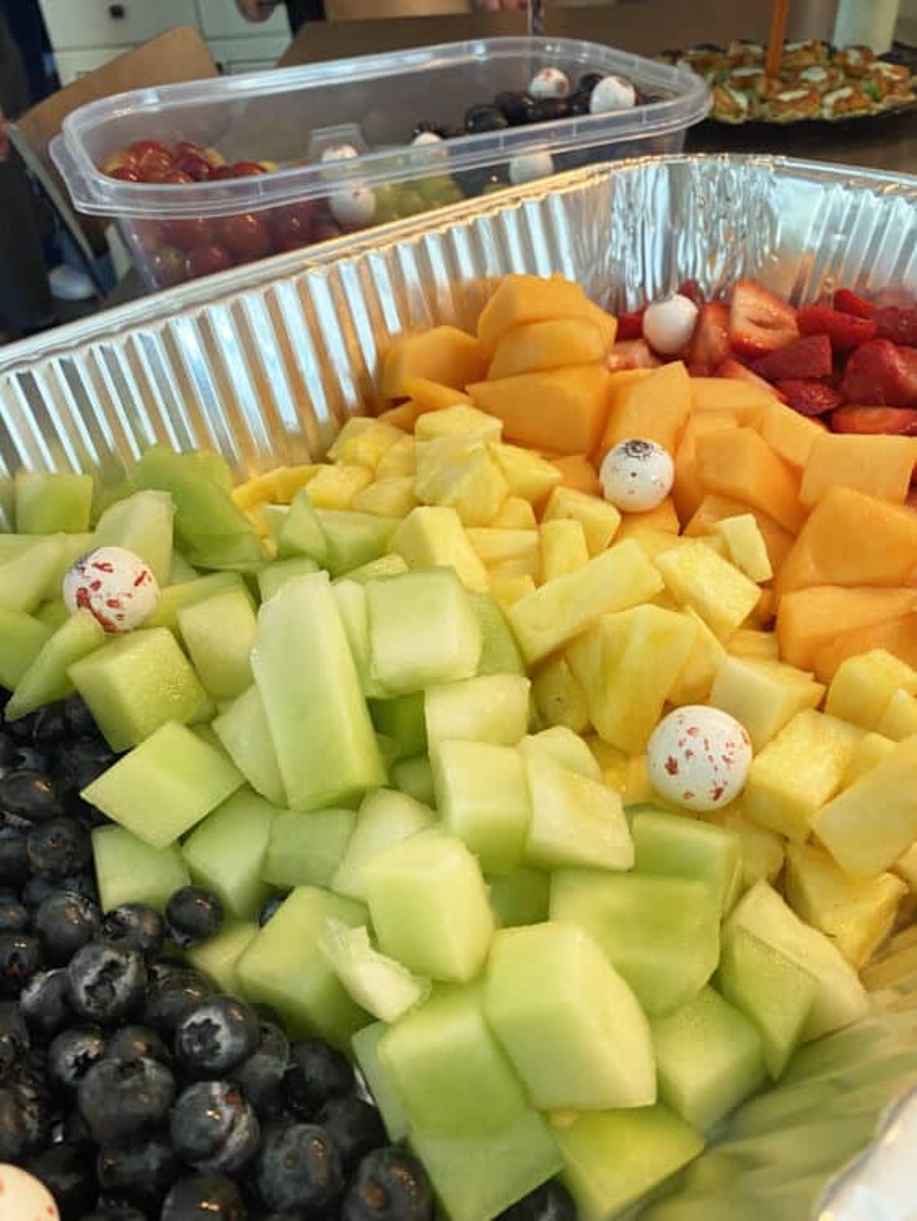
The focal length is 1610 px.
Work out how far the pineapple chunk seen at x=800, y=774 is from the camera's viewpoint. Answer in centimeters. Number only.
36.8
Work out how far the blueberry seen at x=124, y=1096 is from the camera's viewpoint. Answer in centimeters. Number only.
30.8
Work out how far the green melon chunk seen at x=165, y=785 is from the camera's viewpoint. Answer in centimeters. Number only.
36.5
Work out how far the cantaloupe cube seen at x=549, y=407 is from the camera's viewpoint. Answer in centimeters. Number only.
47.1
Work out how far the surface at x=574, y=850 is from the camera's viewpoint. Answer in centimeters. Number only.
34.1
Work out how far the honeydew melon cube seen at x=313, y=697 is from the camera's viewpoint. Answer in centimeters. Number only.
36.1
